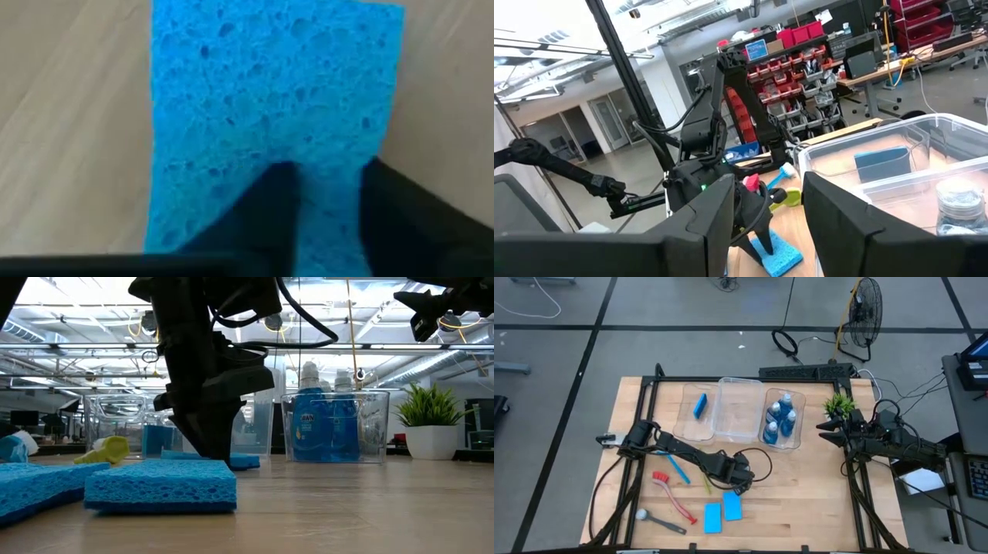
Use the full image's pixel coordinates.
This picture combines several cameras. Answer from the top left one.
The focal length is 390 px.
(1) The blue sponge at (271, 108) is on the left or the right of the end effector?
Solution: left
